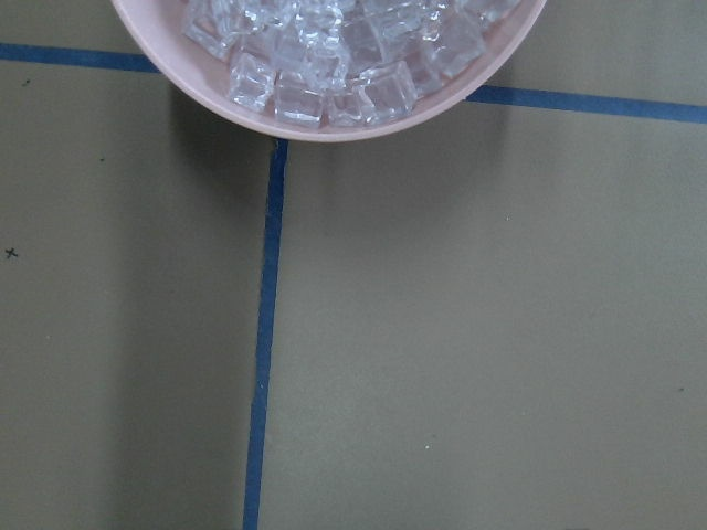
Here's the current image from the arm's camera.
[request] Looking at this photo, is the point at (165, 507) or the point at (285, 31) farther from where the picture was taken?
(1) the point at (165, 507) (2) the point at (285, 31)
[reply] 1
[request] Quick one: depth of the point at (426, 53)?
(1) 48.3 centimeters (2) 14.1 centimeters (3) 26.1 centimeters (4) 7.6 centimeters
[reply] 3
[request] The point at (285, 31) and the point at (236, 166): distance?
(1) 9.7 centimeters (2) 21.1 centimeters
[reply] 1
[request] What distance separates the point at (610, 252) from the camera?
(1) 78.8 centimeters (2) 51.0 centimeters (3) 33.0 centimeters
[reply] 3
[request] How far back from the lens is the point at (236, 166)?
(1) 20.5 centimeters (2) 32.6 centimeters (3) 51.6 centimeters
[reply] 2
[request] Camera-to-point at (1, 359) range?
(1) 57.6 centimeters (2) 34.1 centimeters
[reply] 2
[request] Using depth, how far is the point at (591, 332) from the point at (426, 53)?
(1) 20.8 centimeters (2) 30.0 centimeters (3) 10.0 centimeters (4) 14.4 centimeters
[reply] 1
